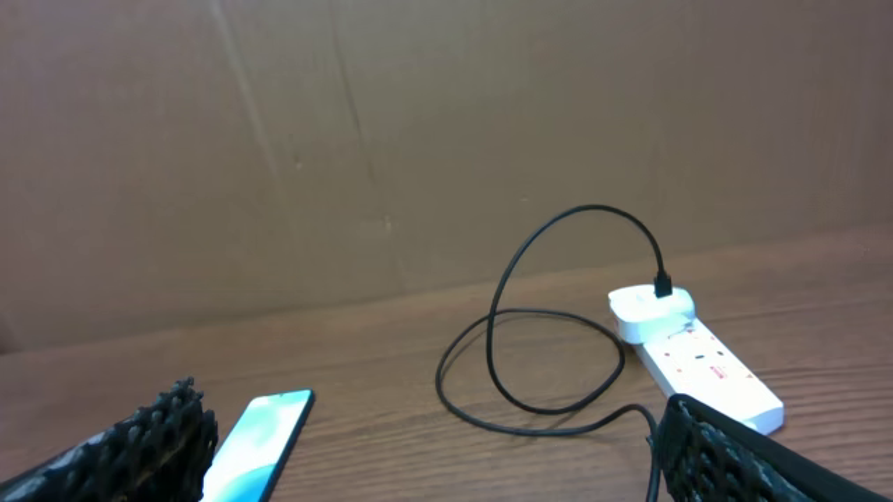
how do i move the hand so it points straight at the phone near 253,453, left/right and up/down Left 7.0 in and down 10.8 in.
